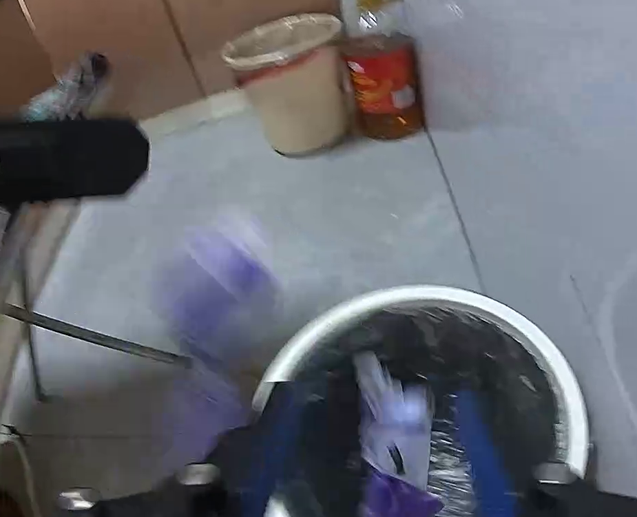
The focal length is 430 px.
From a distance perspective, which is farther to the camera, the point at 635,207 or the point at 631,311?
the point at 631,311

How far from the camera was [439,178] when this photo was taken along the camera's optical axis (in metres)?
0.848

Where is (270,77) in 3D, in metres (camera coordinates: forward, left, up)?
(0.829, 0.109, 0.378)

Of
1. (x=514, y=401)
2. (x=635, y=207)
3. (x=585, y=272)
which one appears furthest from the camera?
(x=514, y=401)

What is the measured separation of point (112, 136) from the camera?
0.082 m

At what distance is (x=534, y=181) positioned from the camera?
32.8cm

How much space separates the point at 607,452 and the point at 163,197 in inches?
42.78

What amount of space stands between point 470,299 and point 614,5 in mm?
254

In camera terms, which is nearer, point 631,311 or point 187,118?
point 631,311

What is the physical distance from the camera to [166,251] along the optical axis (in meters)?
0.921

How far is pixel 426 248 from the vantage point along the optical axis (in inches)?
28.84

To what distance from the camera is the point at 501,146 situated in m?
0.401

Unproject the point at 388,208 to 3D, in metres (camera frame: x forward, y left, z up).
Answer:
(0.825, -0.136, 0.100)

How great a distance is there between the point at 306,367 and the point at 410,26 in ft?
2.500

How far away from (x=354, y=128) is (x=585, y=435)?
0.913 m

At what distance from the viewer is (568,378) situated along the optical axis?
10.47 inches

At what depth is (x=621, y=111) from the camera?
16.6cm

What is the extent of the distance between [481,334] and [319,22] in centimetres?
87.2

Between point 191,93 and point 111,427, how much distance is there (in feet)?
3.165

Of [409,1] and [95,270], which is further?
[95,270]

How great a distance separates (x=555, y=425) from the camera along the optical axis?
267 mm

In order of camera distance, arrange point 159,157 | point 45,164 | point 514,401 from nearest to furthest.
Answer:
1. point 45,164
2. point 514,401
3. point 159,157

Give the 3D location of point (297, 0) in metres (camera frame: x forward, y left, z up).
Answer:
(0.995, 0.078, 0.698)
